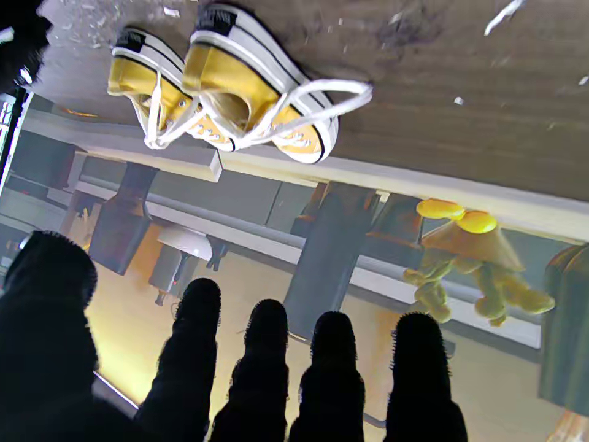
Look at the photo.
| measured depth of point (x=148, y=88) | 34.7 centimetres |
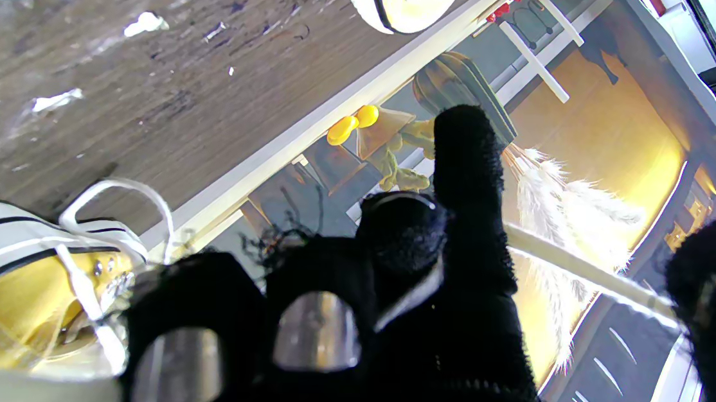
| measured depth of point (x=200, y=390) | 6.7 centimetres |
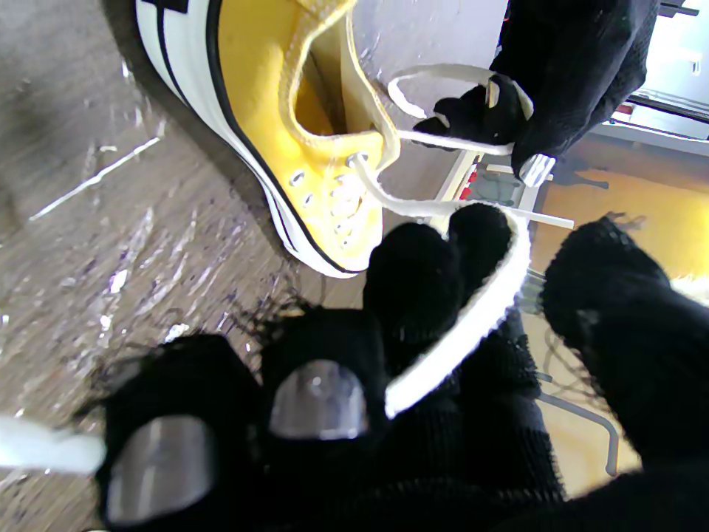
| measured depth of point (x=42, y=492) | 16.4 centimetres |
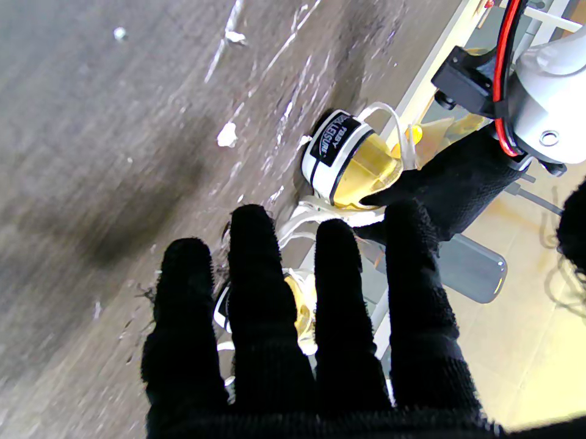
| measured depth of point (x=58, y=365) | 13.2 centimetres |
